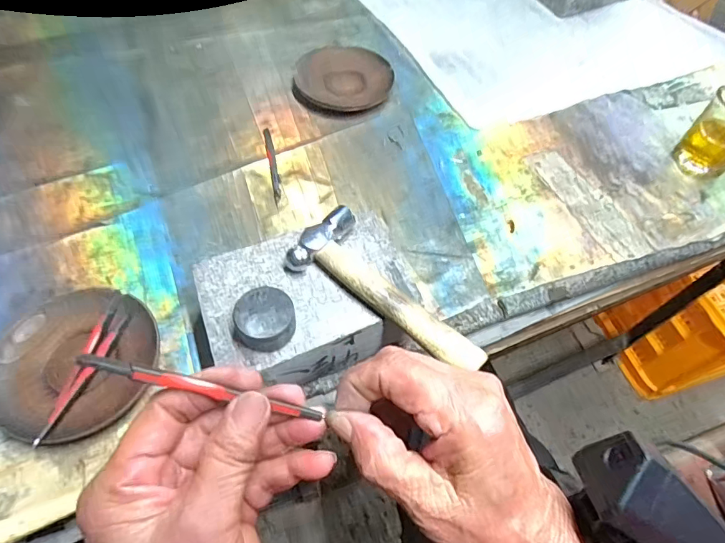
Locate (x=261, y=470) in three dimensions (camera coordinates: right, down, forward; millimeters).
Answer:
(-47, 93, 210)

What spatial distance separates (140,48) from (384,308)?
0.491 m

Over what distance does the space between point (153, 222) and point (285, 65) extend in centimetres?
26.8

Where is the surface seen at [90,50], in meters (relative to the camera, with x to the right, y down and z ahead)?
(-0.333, -0.270, 0.545)

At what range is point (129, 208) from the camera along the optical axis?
413mm

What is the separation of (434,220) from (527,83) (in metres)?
0.263

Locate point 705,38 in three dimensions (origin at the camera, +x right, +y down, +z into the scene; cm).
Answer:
(48.4, -33.0, 64.4)

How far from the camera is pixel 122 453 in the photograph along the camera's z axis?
0.178 metres

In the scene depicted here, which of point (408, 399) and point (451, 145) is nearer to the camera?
point (408, 399)

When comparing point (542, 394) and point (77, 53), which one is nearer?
point (77, 53)

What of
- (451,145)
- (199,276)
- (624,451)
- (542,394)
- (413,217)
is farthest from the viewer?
(542,394)

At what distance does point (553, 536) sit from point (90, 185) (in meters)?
0.456

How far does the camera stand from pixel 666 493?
0.166 metres

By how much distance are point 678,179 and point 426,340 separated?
1.275 feet

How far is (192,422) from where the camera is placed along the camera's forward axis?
199 millimetres

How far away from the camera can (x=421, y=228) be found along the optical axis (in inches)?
17.02

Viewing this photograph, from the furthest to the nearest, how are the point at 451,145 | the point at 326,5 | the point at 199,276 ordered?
the point at 326,5 > the point at 451,145 > the point at 199,276

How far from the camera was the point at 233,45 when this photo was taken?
1.845ft

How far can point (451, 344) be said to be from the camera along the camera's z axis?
11.30 inches

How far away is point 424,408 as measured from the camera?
0.179 m

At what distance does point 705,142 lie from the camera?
0.478 metres

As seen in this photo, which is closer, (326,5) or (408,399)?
(408,399)

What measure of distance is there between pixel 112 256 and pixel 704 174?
601 millimetres
